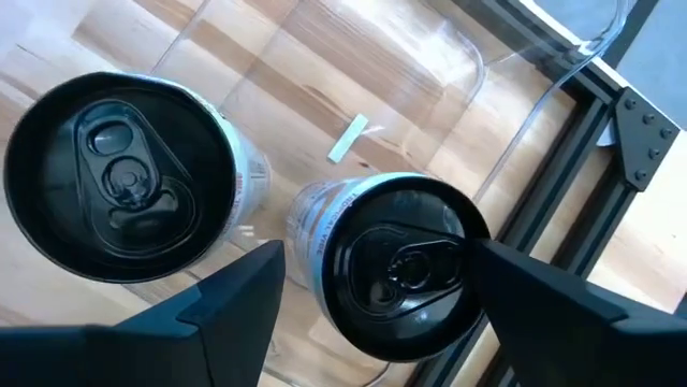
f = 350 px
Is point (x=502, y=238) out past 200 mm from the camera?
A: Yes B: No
A
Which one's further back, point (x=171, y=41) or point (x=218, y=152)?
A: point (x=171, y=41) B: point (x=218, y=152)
A
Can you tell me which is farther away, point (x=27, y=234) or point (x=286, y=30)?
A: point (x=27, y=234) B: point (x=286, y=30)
B
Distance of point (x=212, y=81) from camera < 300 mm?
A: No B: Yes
B
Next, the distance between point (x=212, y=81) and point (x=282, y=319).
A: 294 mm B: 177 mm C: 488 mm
B
